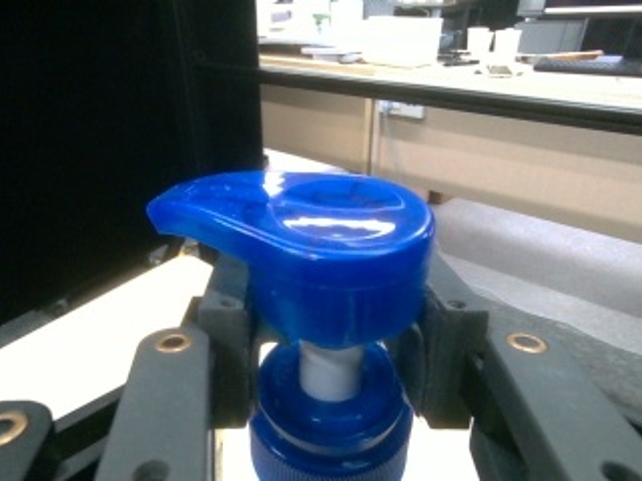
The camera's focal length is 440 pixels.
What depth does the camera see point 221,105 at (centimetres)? 139.4 cm
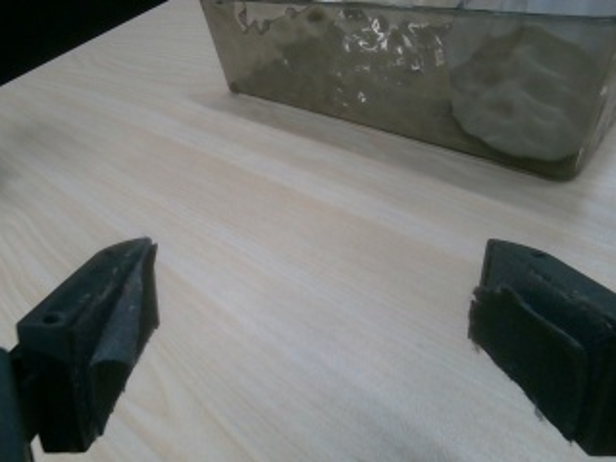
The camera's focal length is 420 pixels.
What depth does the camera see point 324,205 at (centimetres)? 23.0 cm
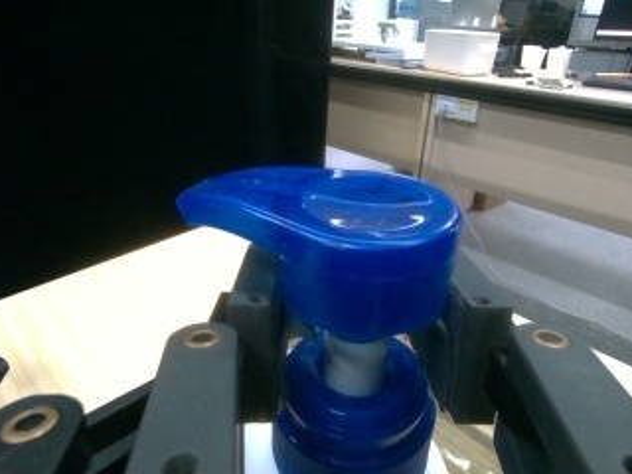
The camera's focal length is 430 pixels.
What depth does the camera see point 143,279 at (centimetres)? 59.0 cm
